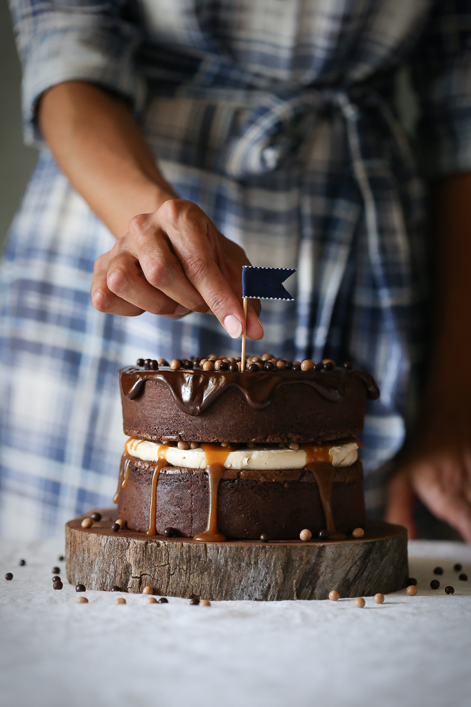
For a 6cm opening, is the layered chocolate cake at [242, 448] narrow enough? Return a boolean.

false

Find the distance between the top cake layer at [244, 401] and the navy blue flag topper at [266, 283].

In the real scene, the top cake layer at [244, 401] and the navy blue flag topper at [266, 283] are separated by 8.4cm, point to point.

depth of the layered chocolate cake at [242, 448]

Looking through the camera, the layered chocolate cake at [242, 448] is about 66.1cm away.

